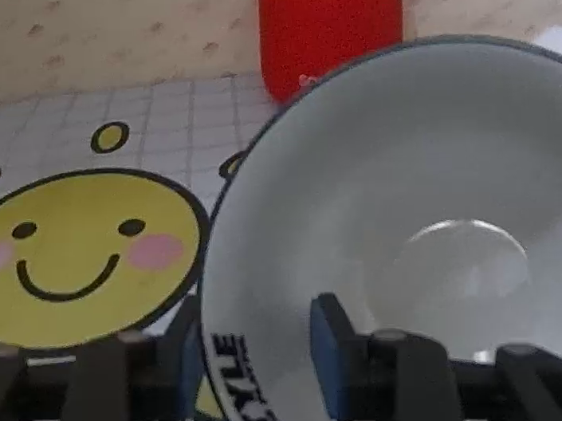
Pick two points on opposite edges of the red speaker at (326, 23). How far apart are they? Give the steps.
True size: about 7.6 cm
Edge pixels: (260, 27), (402, 20)
Size in the image = sqrt((402 - 260)^2 + (27 - 20)^2) = 142 px
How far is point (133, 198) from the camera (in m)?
0.270
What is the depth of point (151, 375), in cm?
10.2
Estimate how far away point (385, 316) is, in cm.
15.3
